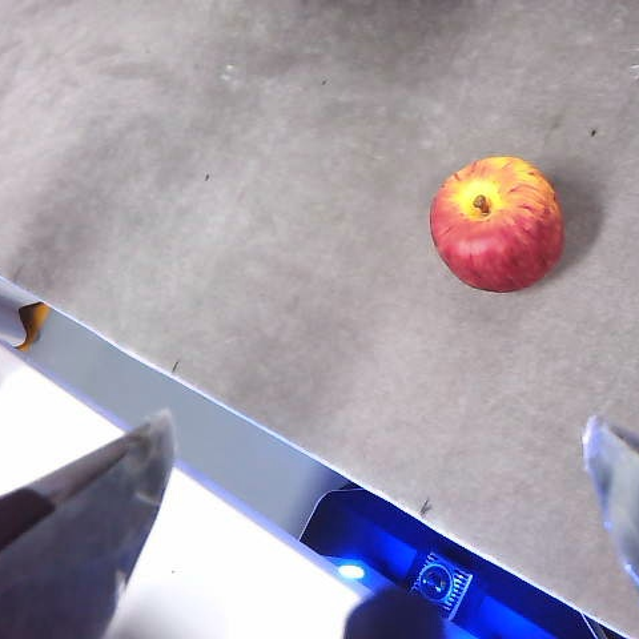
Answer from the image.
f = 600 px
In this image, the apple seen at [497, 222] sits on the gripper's right.
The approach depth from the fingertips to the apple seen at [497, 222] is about 8 in.
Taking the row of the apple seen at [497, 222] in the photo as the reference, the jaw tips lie below it.
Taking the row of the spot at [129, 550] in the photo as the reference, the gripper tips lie above it.
